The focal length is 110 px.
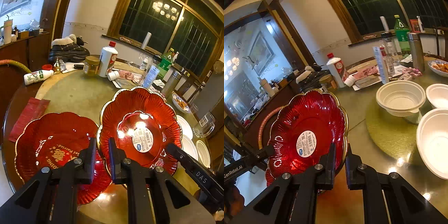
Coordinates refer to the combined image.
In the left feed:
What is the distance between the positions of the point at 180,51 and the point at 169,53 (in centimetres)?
118.6

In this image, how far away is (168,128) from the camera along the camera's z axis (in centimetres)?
18.3

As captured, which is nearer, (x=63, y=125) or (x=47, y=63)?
(x=63, y=125)

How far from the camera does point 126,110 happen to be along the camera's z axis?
172 millimetres

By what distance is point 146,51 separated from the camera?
1.389m

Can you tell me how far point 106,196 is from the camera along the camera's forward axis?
0.654 feet

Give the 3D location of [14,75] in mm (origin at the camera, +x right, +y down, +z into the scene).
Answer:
(-947, -365, 668)

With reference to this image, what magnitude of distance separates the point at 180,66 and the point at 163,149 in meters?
1.843

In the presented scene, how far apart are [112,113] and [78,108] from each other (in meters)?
0.234

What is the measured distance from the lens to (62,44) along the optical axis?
448mm

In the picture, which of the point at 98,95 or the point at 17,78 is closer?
the point at 98,95

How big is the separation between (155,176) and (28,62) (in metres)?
1.420

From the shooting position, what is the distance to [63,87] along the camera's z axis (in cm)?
38.4

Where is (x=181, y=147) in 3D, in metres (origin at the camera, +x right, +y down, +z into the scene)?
(0.128, 0.063, 0.156)

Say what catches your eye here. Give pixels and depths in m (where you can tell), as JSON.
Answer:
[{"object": "red packet", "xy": [28, 115], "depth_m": 0.250}, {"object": "glass mug", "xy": [205, 125]}, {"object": "white sticker", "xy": [143, 140], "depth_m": 0.165}, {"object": "white liquor bottle", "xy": [108, 59], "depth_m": 0.447}, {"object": "jar", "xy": [92, 67], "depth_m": 0.450}]

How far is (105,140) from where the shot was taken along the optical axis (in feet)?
0.438

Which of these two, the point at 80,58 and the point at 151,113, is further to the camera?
the point at 80,58

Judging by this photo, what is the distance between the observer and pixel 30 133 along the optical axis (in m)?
0.173
